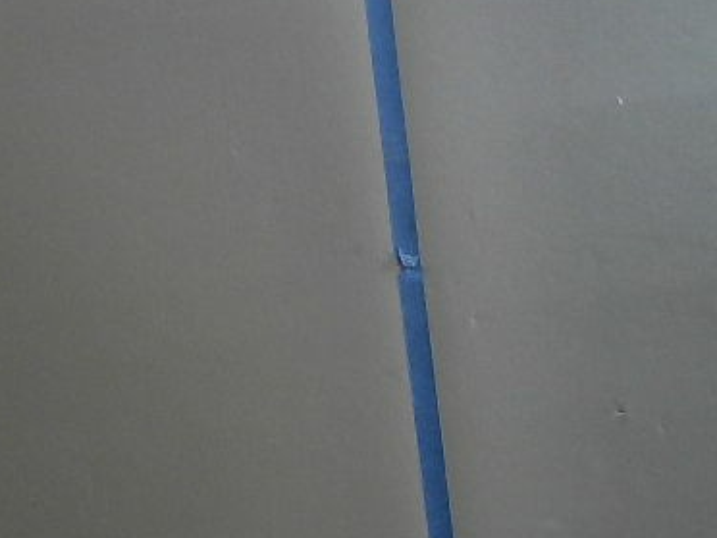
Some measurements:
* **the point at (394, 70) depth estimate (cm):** 36.4
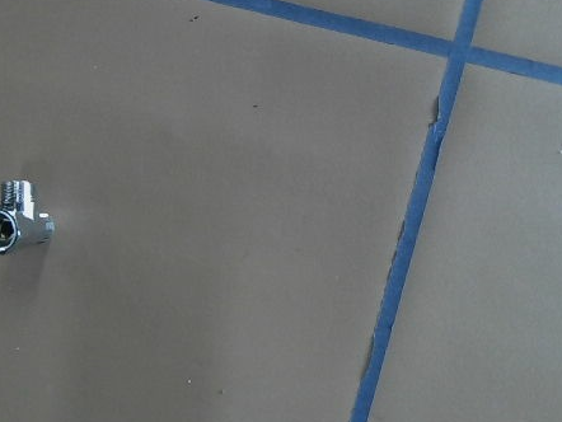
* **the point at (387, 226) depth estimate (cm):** 36.3
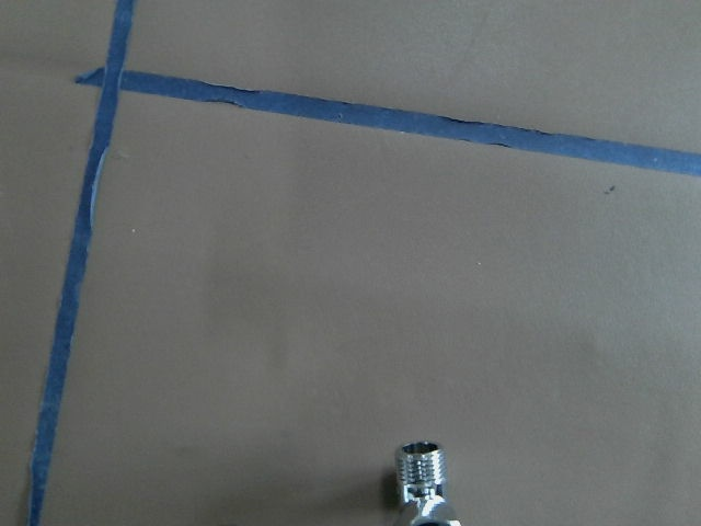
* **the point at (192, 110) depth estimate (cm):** 24.5
